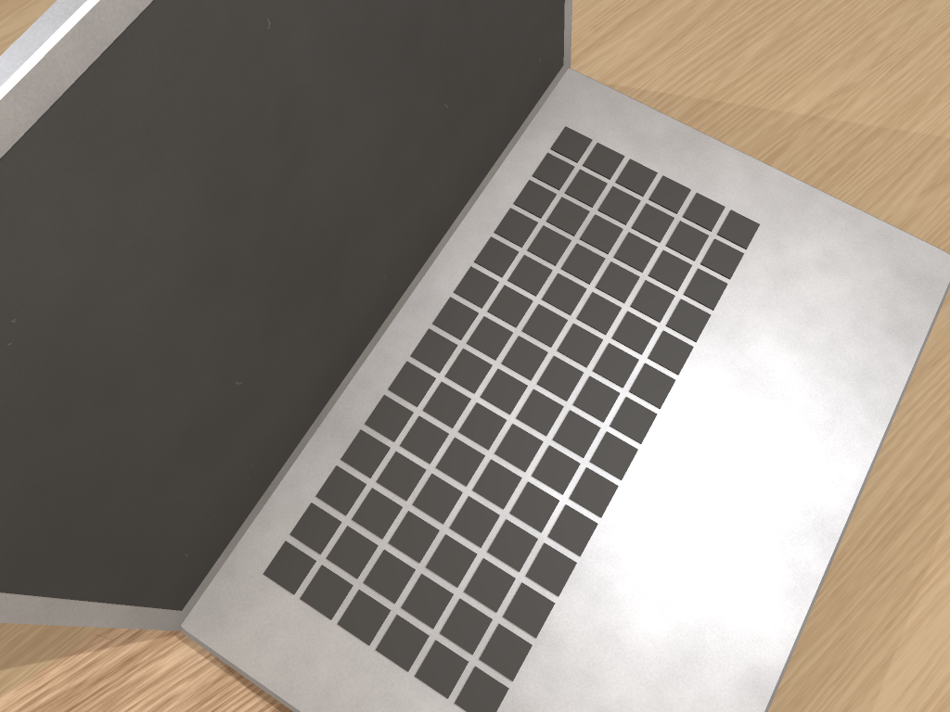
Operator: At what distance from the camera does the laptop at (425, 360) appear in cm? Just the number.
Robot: 32.9
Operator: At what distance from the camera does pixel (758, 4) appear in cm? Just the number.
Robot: 41.5
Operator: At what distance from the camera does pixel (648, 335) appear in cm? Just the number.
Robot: 33.4
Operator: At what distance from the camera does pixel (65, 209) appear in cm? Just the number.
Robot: 15.6
